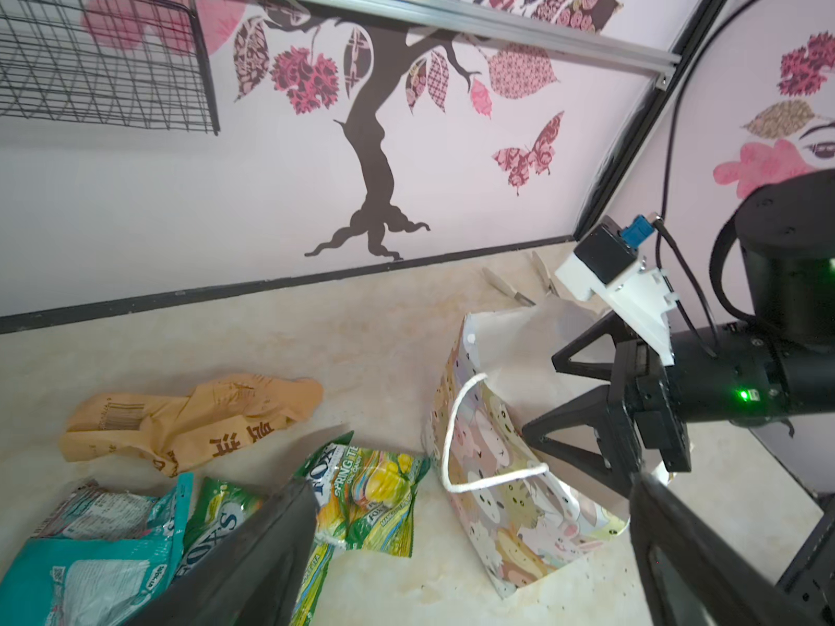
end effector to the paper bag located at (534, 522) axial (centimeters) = 11.8
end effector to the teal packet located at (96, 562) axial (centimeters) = 12.0
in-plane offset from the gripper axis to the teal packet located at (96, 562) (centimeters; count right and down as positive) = (-32.3, 24.3)
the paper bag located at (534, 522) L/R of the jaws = right
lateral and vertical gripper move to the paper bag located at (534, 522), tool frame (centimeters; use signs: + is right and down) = (5.7, 19.7)
